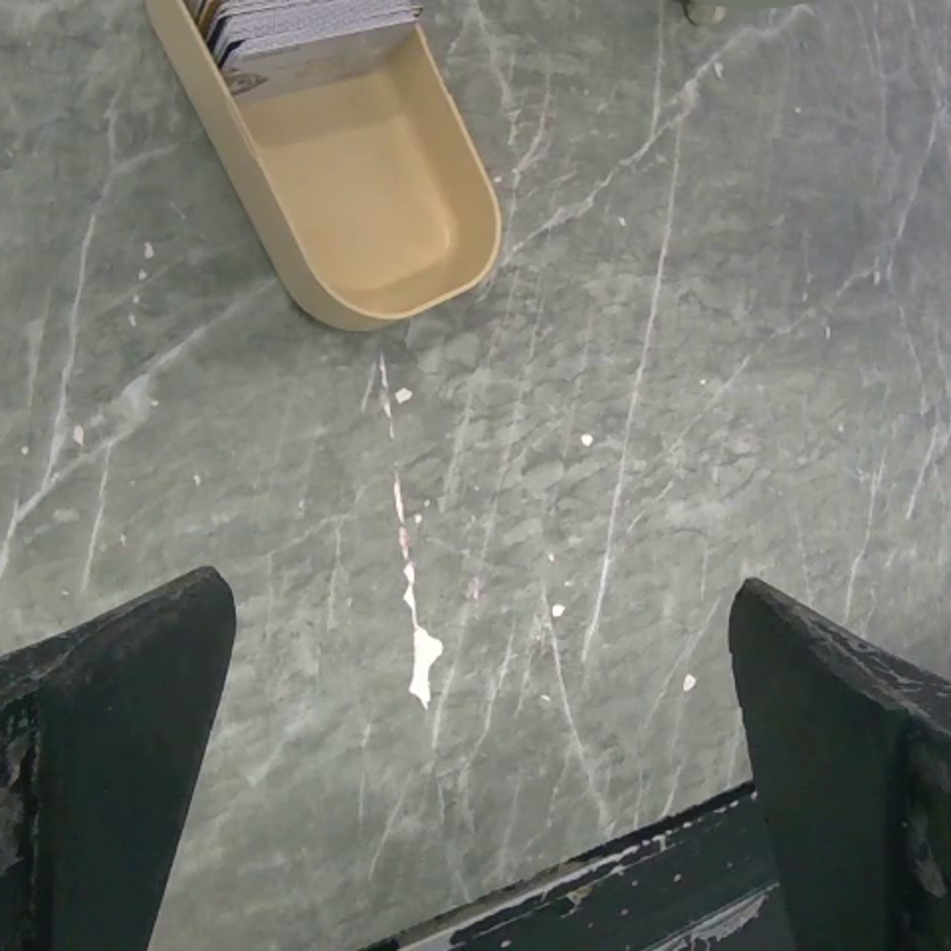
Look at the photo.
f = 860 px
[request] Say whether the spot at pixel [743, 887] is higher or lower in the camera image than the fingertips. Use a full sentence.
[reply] In the camera image, the spot at pixel [743, 887] appears lower than the fingertips.
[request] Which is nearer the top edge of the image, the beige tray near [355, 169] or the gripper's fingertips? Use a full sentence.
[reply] The beige tray near [355, 169] is closer to the top edge than the gripper's fingertips.
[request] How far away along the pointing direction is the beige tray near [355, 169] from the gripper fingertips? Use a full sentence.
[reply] The approach-axis offset between the TCP and the beige tray is 29.0 cm.
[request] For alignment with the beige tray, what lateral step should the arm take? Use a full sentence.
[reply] Compared with the fingertips, the beige tray sits off to the side by 7.1 cm left.
